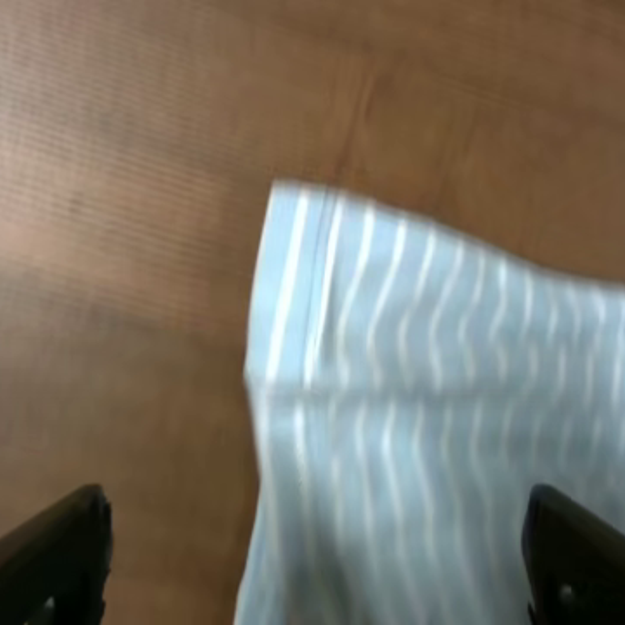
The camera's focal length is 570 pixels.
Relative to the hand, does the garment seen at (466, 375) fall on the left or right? right
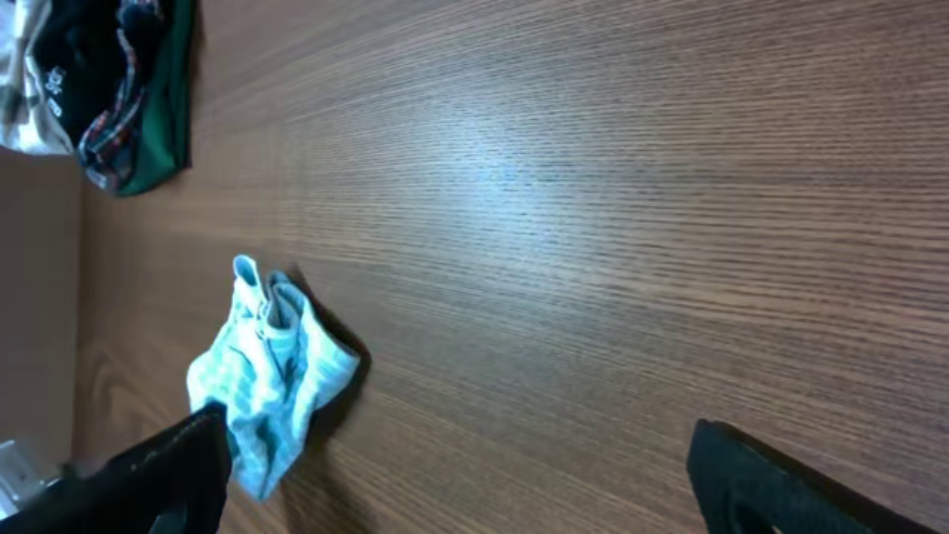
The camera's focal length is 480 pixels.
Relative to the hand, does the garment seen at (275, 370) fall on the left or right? left
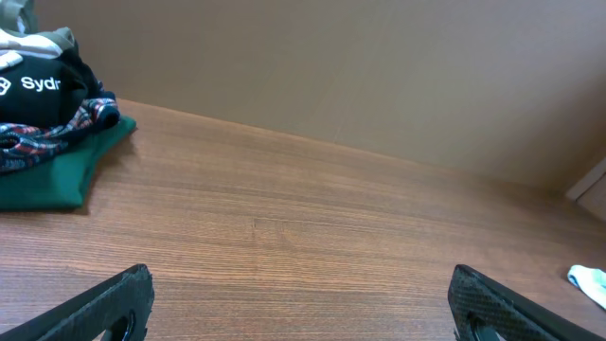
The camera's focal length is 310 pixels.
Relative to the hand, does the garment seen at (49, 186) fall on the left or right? left
